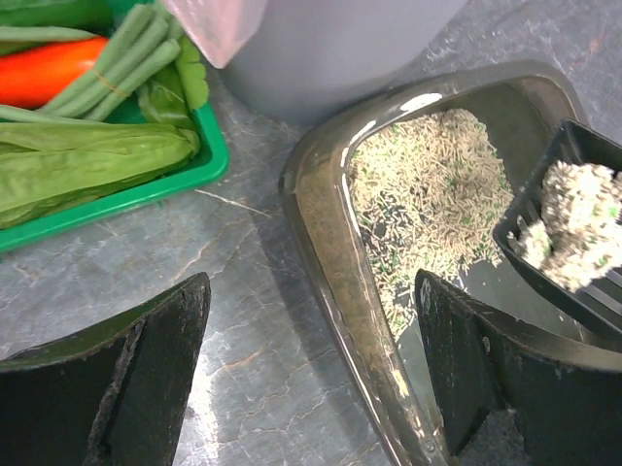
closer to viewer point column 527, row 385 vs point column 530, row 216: Point column 527, row 385.
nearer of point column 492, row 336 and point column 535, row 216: Point column 492, row 336.
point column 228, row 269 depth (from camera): 32.8 centimeters.
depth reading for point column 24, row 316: 29.3 centimeters.
